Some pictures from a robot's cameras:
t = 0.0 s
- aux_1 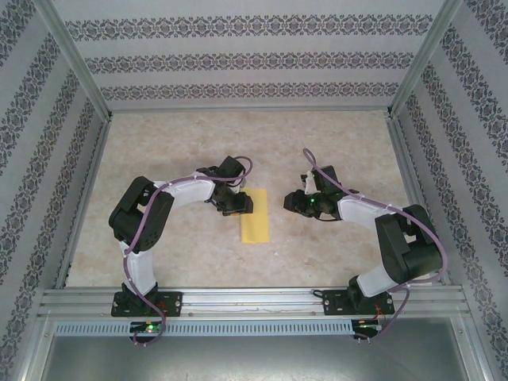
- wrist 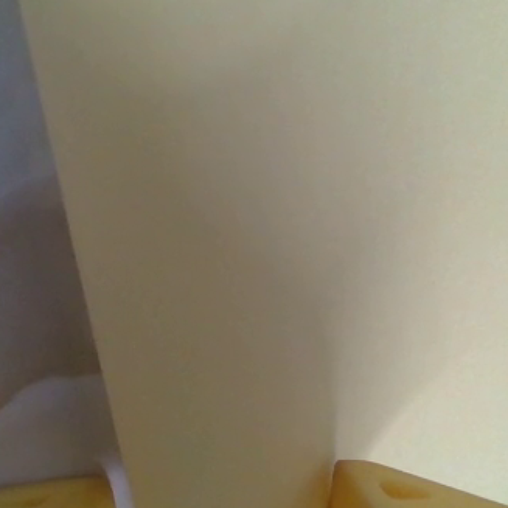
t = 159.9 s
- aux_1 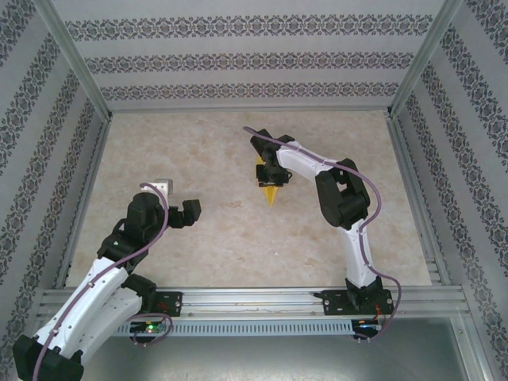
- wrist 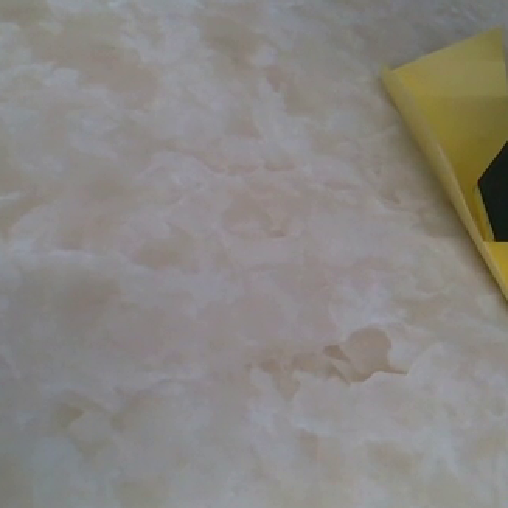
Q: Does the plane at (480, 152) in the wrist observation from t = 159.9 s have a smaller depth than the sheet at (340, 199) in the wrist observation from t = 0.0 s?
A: No.
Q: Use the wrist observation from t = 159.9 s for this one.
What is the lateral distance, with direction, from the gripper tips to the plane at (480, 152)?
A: Right 0.161 m.
